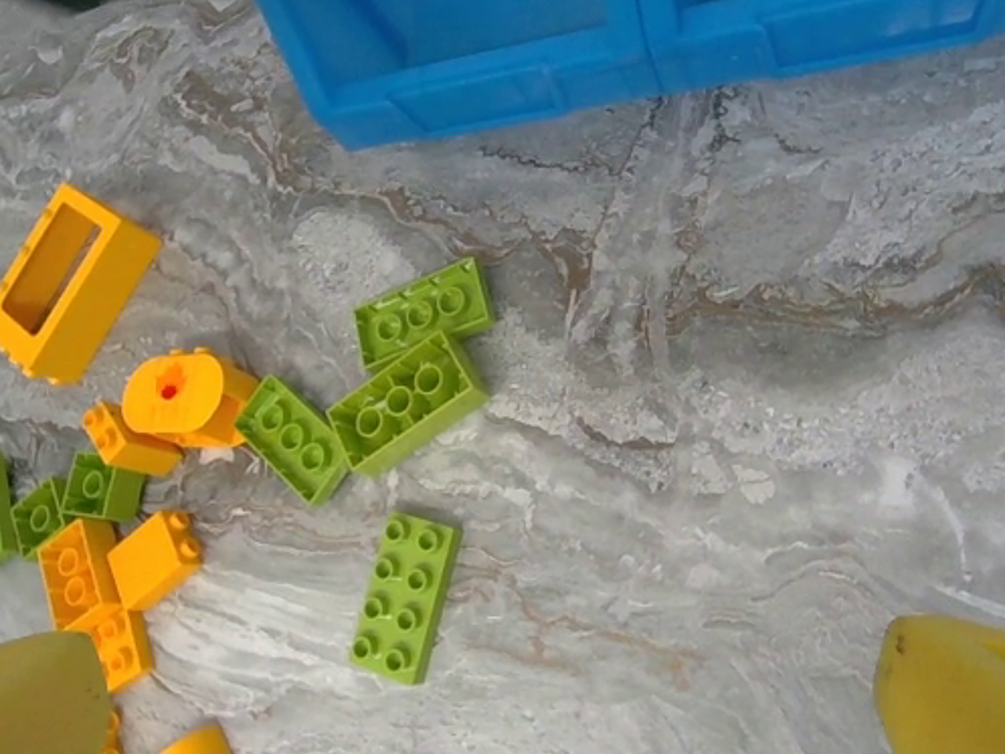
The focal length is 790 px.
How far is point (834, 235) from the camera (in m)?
0.300
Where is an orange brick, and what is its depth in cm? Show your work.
Pixel: (158, 554)
Opposite edges: (118, 589), (190, 529)
Size in pixels = √((190 − 118)² + (589 − 529)²) = 94 px
True size ≈ 4.3 cm
Depth = focal length × true size / size in pixels = 790 × 4.3 / 94 = 36.1 cm
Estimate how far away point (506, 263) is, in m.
0.356
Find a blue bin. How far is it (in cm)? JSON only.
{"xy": [435, 7], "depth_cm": 41.4}
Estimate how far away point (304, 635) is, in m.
0.345
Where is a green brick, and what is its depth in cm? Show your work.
Pixel: (419, 548)
Opposite edges: (384, 675), (426, 519)
Size in pixels = √((426 − 384)² + (675 − 519)²) = 162 px
True size ≈ 6.3 cm
Depth = focal length × true size / size in pixels = 790 × 6.3 / 162 = 30.7 cm
